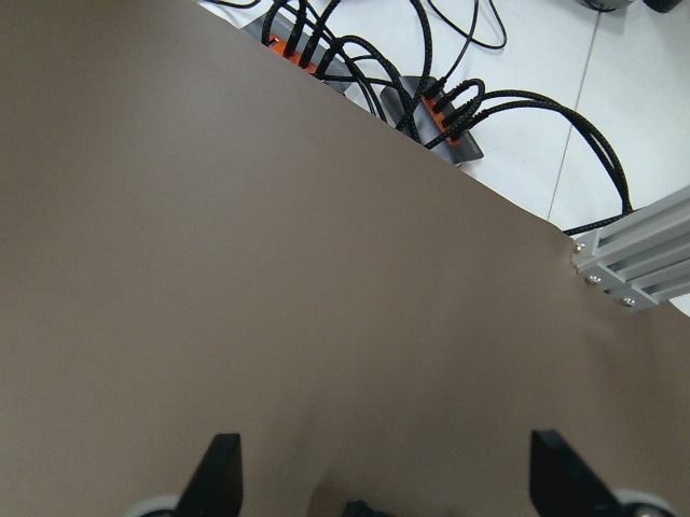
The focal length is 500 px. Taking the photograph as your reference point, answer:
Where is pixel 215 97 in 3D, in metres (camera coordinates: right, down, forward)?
(-0.081, -0.102, 0.313)

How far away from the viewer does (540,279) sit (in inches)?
14.20

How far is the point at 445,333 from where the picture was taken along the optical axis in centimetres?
31.7

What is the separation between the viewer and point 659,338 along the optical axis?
0.384m

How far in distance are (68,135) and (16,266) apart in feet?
0.257

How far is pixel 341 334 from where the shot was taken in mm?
291

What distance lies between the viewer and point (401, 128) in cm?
38.0

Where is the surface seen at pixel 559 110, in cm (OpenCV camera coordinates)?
(16.7, -11.8, 39.2)

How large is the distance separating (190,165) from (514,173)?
0.330 meters

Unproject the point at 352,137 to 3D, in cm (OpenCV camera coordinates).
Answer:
(0.4, -8.4, 34.2)

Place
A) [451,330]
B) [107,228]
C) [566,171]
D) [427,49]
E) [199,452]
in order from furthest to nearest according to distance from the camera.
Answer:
[566,171] → [427,49] → [451,330] → [107,228] → [199,452]

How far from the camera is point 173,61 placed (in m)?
0.311

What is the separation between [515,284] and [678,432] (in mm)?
160

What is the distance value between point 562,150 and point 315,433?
16.85 inches

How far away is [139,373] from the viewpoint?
0.244 metres

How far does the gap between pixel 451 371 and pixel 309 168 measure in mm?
155

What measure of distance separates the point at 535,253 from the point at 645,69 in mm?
466

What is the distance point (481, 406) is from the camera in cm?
30.7

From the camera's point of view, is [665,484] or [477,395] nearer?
[477,395]

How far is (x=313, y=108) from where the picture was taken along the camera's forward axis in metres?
0.337

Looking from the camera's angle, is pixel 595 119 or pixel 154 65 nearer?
pixel 154 65

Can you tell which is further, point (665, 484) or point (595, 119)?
point (595, 119)

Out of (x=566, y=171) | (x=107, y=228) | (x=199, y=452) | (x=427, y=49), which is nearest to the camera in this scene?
(x=199, y=452)
